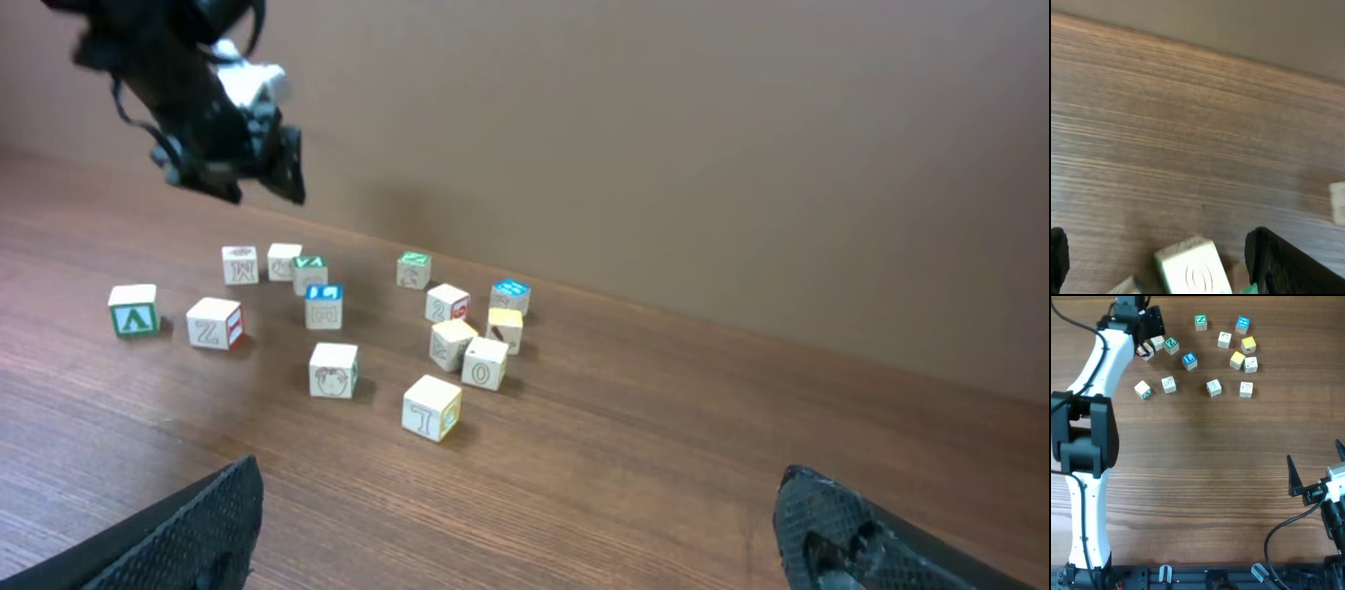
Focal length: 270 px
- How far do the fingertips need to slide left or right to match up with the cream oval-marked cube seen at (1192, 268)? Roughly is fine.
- Right: 15 millimeters
